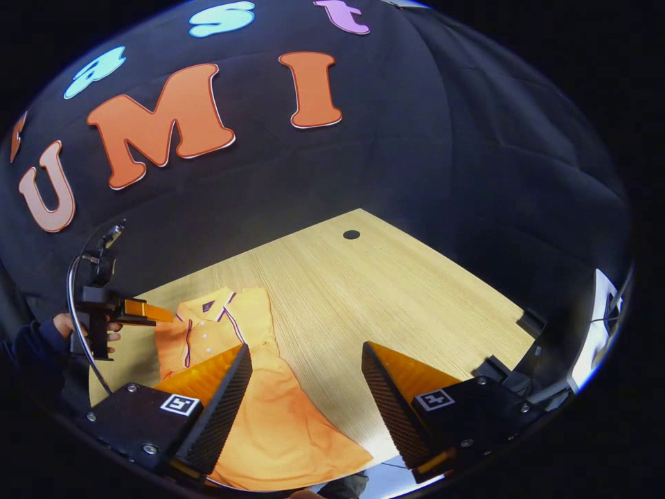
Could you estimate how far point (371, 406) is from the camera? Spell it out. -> Twenty-six centimetres
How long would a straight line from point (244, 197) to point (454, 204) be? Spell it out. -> Seventy-three centimetres
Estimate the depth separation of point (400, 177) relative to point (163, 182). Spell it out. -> Forty centimetres
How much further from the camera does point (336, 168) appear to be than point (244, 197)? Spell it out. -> Nine centimetres
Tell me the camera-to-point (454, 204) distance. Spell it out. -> Seventy-five centimetres
